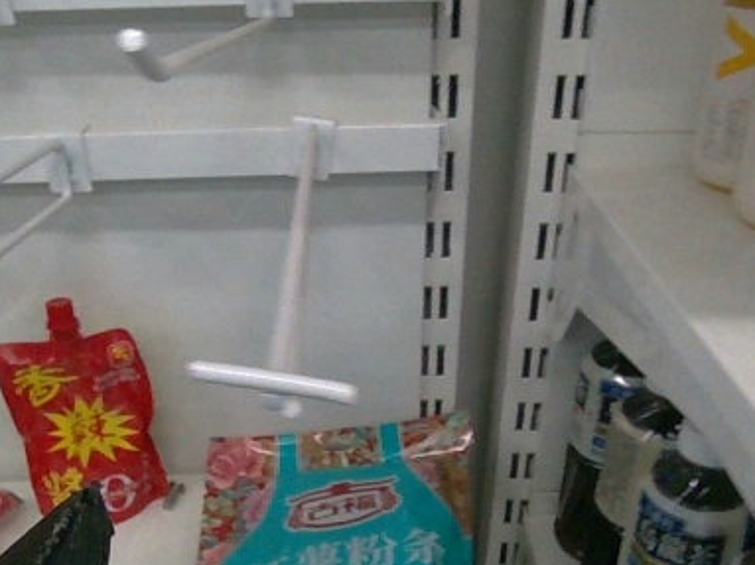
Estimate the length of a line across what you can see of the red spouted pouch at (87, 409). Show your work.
Real size ≈ 9.3 cm
Endpoints: (20, 433), (150, 388)
Size in pixels = √((150 - 20)² + (433 - 388)²) = 138 px
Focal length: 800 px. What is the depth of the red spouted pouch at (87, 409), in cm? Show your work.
Depth = focal length × real size / size in pixels = 800 × 9.3 / 138 = 53.9 cm
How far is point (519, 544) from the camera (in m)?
0.685
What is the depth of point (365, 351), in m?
0.594
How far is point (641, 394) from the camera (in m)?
0.498
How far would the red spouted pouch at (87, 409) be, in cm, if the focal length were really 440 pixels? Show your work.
Depth = focal length × real size / size in pixels = 440 × 9.3 / 138 = 29.7 cm
